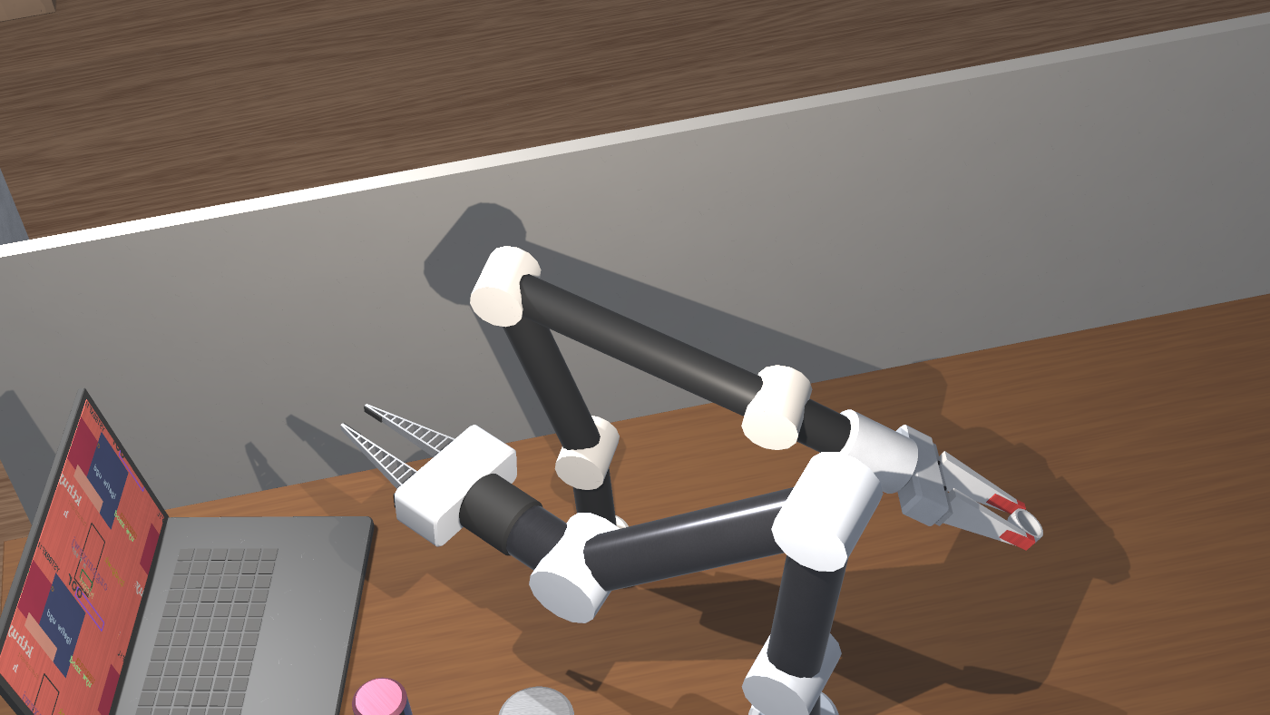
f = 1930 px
Operator: Depth reading at the cap located at (1026, 523)? Roughly is fine.
Robot: Roughly 190 centimeters
Operator: In terms of distance from the camera, does point (347, 640) exceed point (219, 484)?
Robot: No
Operator: Tell me how far into the scene the laptop located at (173, 599) sits, measured from the camera. Roughly is fine.
Robot: Roughly 211 centimeters
Operator: How much distance separates the camera from point (102, 496)? Roughly is fine.
Robot: Roughly 205 centimeters
Operator: how far is it the cap located at (1026, 523) to point (123, 292)
Roughly is fine.
Robot: Roughly 101 centimeters
